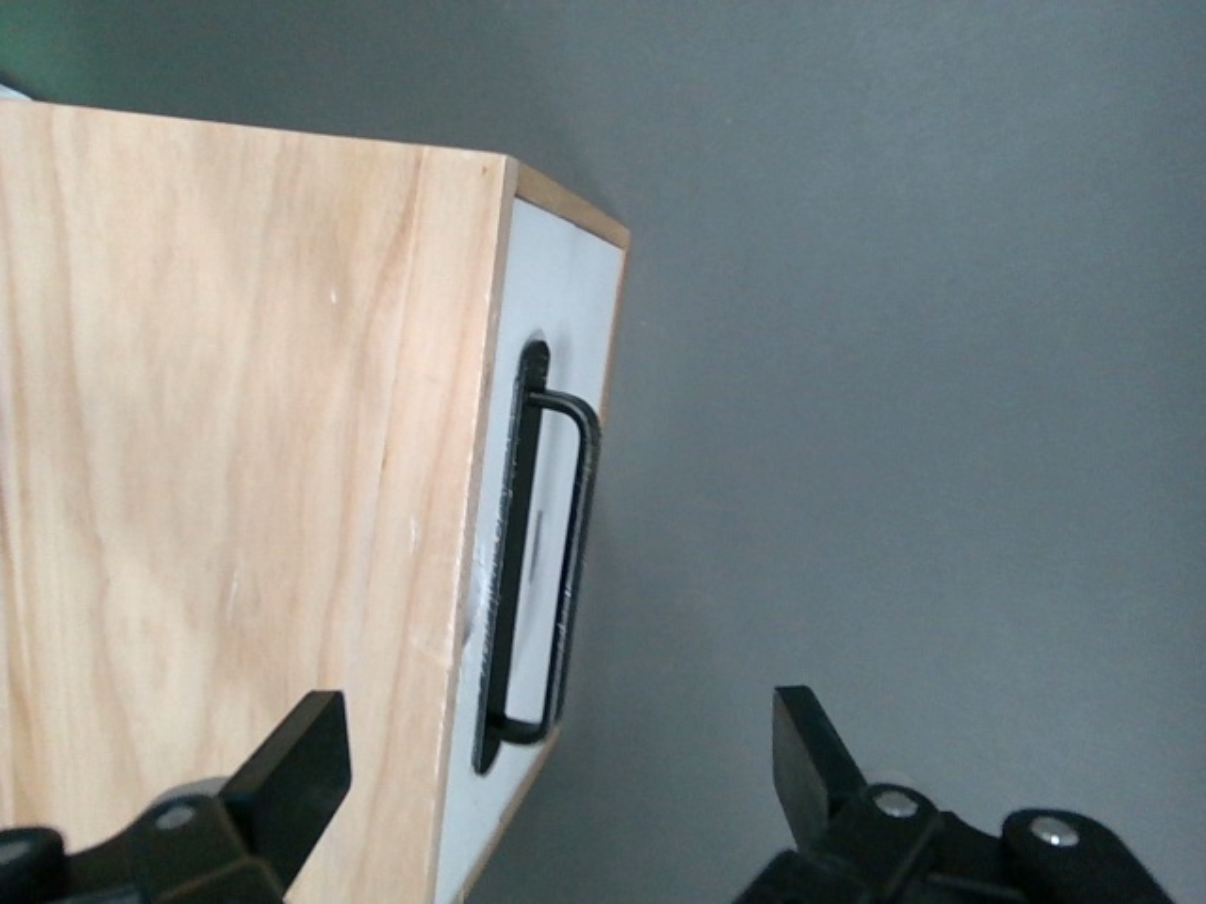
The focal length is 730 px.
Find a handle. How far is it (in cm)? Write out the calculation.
Position in the image: (500, 729)
Opposite edges: (500, 557), (580, 566)
Size in pixels = √((580 − 500)² + (566 − 557)²) = 81 px
Real size ≈ 3.6 cm
Distance = focal length × real size ÷ size in pixels = 730 × 3.6 ÷ 81 = 32.4 cm
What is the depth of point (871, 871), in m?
0.09
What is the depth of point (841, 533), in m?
0.45
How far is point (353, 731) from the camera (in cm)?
29.8
